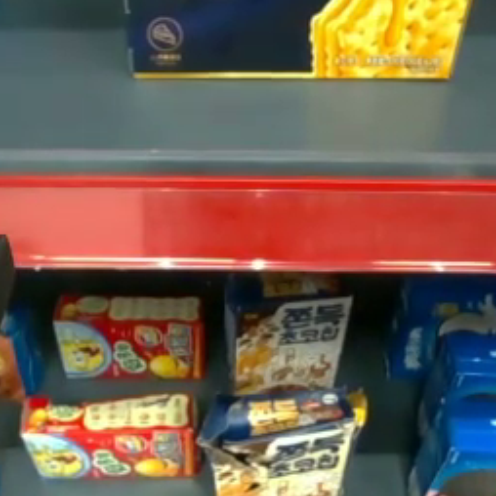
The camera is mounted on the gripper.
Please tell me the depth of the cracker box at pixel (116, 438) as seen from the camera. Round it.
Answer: 22 in
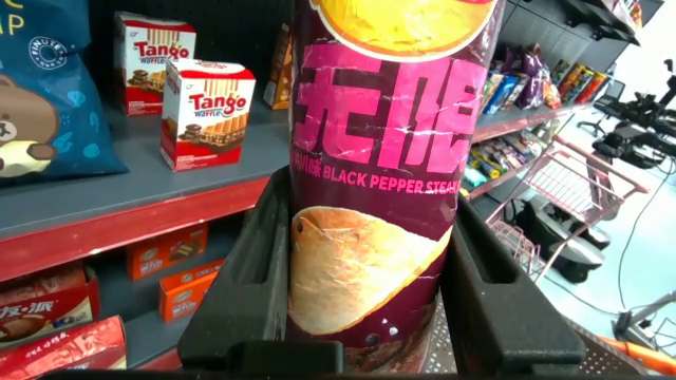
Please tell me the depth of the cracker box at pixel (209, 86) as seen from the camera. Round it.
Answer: 16 in
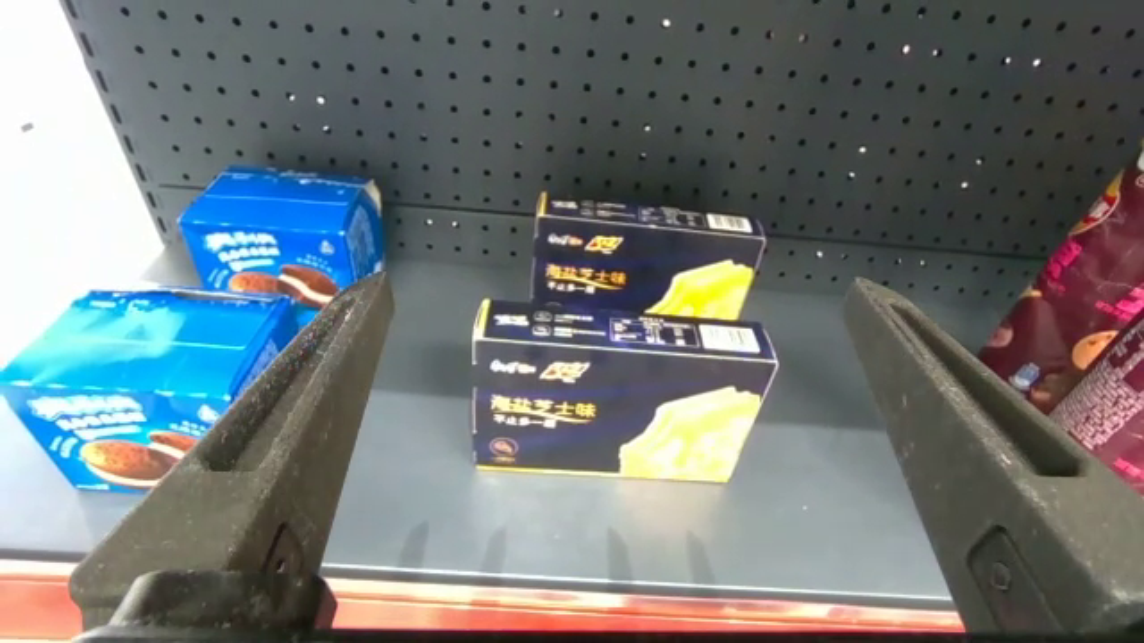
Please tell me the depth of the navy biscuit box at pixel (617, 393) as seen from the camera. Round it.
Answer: 13 in
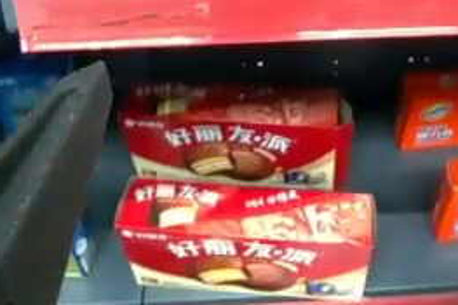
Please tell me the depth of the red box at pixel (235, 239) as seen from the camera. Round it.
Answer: 21 in
